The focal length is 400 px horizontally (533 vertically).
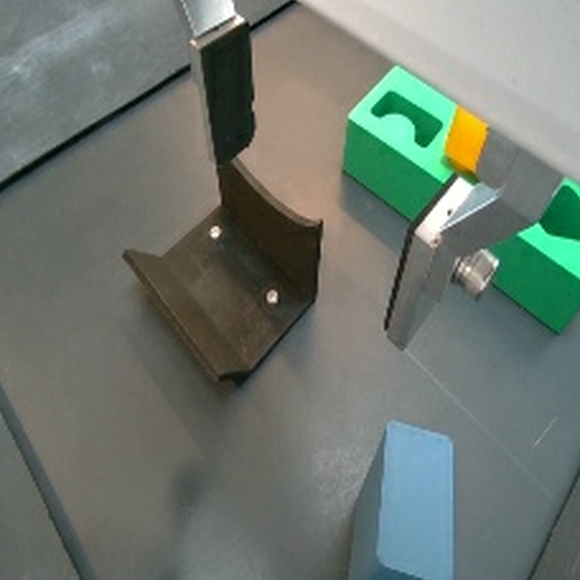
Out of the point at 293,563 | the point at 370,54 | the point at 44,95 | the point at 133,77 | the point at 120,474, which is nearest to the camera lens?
the point at 293,563

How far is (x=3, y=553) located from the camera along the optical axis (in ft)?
0.749

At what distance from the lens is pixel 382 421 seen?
0.298 metres

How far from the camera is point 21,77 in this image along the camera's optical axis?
1.331ft

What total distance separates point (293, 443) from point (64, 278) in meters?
0.234

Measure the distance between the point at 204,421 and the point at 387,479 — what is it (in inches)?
6.29

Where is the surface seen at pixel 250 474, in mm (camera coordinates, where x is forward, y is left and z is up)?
(280, 28, -98)

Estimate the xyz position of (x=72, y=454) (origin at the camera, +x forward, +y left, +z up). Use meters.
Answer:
(0.285, 0.158, -0.090)

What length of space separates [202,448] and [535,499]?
0.237 m

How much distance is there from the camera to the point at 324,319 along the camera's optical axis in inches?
13.26

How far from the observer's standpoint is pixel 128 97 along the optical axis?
1.485 ft

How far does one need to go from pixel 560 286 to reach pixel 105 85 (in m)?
0.470

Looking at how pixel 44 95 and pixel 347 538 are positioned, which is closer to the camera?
pixel 347 538

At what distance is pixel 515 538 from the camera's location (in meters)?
0.262

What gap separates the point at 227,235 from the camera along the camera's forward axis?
367 millimetres

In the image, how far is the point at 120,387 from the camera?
309 mm

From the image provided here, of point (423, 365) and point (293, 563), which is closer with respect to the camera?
point (293, 563)
